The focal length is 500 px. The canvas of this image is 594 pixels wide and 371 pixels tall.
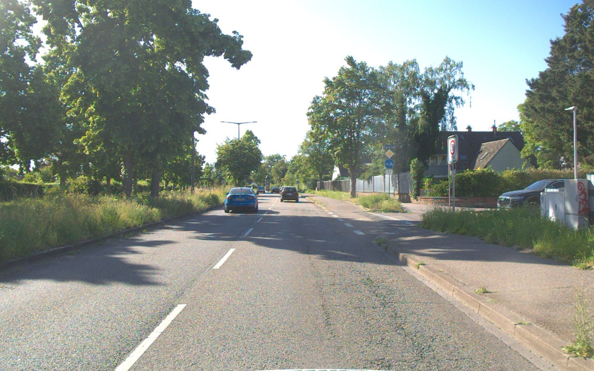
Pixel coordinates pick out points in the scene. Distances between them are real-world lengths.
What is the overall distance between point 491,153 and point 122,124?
47081 mm

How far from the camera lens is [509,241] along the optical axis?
11.4 metres

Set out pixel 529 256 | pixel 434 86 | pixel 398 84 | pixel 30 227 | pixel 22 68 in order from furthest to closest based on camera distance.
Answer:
pixel 434 86 → pixel 398 84 → pixel 22 68 → pixel 30 227 → pixel 529 256

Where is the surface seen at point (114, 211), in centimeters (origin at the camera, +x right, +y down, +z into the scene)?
(-561, 77, 1554)

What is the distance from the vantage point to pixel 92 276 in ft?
29.5

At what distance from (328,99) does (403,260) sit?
1291 inches

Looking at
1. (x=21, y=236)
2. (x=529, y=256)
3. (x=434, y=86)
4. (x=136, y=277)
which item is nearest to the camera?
(x=136, y=277)

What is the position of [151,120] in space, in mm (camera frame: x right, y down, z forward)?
(-6225, -2643, 21633)

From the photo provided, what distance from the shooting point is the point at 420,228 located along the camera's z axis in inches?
714

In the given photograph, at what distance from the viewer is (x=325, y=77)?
4361 centimetres

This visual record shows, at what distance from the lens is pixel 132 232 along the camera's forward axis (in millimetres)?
16385

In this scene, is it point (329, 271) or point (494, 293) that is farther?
point (329, 271)

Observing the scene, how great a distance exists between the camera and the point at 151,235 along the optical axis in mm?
16659

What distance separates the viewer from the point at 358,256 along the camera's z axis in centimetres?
1142

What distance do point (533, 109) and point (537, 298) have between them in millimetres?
39280

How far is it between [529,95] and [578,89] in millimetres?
4818

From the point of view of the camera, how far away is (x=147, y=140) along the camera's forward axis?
2139 centimetres

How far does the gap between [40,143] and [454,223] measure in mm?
31352

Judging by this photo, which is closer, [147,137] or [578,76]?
[147,137]

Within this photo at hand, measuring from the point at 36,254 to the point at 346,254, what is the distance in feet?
22.1

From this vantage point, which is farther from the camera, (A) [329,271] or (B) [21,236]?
(B) [21,236]

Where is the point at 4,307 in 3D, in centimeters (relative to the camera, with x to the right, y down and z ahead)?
(-391, 155, 677)

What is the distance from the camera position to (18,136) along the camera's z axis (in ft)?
126
